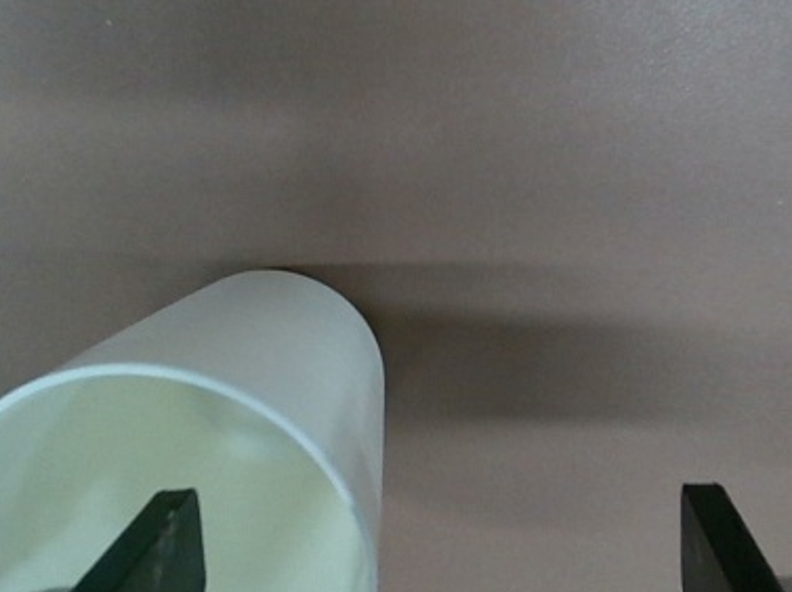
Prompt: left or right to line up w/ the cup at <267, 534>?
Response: Left.

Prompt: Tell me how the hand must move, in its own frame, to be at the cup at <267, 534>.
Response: 4.3 centimetres to the left; 2.1 centimetres down; 2.6 centimetres forward.

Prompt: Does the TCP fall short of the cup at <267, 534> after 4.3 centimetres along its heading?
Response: No.

